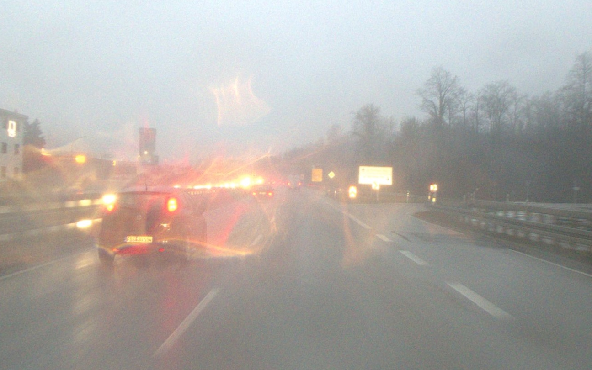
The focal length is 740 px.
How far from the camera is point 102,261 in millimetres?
12459

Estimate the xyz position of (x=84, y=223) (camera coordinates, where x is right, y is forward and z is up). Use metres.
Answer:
(-3.51, 12.49, -0.61)

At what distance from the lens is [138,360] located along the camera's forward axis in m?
6.52

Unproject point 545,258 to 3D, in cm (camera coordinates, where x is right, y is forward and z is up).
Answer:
(589, 1720, -166)

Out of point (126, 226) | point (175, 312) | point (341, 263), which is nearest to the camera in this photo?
point (175, 312)

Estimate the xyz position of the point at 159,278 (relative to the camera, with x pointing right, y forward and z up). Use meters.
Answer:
(-2.28, 12.47, -1.49)

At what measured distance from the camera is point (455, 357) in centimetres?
654

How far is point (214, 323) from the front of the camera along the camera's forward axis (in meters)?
8.35

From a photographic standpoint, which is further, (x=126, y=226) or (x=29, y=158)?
(x=29, y=158)

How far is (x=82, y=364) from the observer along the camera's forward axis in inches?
249

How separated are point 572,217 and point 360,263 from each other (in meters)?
51.5

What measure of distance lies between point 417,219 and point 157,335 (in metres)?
60.0

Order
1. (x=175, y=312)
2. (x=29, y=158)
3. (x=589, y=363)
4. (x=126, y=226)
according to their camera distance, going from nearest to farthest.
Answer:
(x=589, y=363)
(x=175, y=312)
(x=126, y=226)
(x=29, y=158)

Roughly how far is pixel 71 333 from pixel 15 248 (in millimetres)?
9680

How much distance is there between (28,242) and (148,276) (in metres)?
5.95

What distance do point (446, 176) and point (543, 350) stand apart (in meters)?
65.3

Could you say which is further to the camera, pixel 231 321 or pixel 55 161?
pixel 55 161

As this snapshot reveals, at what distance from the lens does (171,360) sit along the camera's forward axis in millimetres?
6646

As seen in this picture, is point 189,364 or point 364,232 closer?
point 189,364

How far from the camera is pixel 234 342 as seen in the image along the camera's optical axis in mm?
7276

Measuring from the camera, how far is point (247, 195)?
57.4 metres

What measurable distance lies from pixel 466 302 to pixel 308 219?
57346 mm

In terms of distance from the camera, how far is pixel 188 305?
29.4ft
